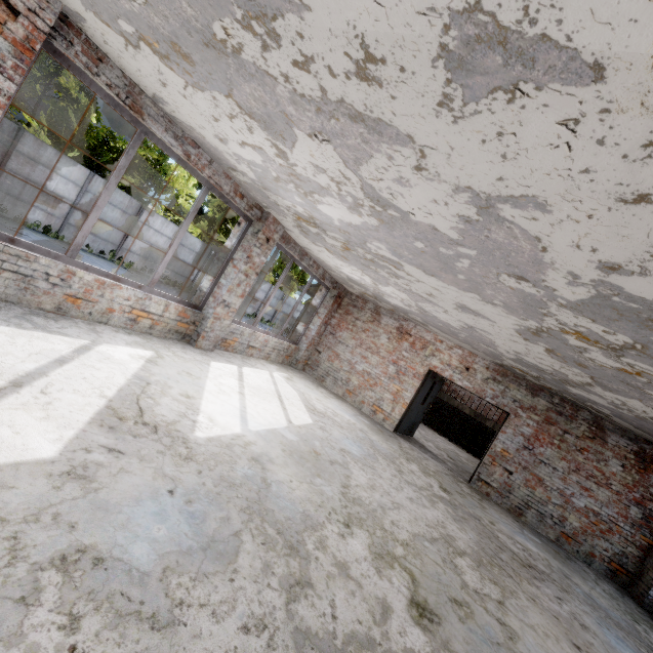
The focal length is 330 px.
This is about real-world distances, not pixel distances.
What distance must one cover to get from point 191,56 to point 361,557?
4.83m

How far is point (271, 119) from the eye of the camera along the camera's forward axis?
3126 millimetres

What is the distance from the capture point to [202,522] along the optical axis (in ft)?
8.18

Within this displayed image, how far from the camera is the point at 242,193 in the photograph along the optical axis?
20.3ft

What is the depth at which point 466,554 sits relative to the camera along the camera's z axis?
4.56m

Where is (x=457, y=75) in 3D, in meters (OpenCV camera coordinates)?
(0.67, -1.28, 1.67)

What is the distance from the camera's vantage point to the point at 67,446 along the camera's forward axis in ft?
8.10

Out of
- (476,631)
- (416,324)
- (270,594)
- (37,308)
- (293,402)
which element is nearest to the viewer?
(270,594)

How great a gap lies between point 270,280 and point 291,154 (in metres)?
38.1

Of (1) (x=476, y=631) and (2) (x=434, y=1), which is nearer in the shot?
(2) (x=434, y=1)

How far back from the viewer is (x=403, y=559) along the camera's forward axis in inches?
140

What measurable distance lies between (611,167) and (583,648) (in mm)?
5327

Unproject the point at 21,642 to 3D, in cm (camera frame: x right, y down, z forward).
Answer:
(-127, 131, 135)

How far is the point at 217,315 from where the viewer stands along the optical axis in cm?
688

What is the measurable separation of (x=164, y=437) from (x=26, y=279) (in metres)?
2.92

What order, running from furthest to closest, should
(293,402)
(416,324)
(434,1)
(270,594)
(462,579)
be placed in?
(416,324), (293,402), (462,579), (270,594), (434,1)

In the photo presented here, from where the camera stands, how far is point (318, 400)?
843cm

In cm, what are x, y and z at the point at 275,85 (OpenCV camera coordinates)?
(-40, -190, 259)

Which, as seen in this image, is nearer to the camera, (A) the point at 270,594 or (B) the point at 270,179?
(A) the point at 270,594

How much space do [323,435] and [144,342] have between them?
3487mm

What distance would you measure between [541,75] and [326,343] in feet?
32.7

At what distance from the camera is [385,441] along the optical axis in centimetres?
825

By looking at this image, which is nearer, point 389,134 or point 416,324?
point 389,134
